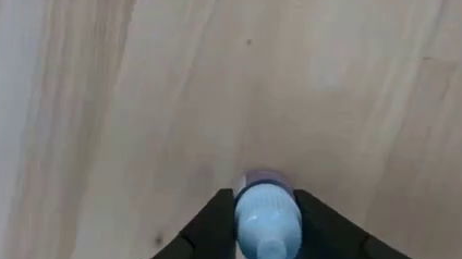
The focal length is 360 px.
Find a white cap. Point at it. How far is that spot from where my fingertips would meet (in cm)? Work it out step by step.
Where the fingertips would meet: at (265, 206), depth ≈ 10.9 cm
White cap: at (268, 213), depth ≈ 8.3 cm
Ahead = object depth − fingertip depth = 8.3 − 10.9 = -2.6 cm
Right of the fingertips ≈ -0.2 cm
Down from the fingertips ≈ -0.3 cm
Straight-line distance = √(ahead² + right² + down²) = √((-2.6)² + (-0.2)² + (-0.3)²) = 2.6 cm
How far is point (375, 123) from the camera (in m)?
0.114
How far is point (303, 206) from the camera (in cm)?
9.2
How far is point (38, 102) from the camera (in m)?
0.123
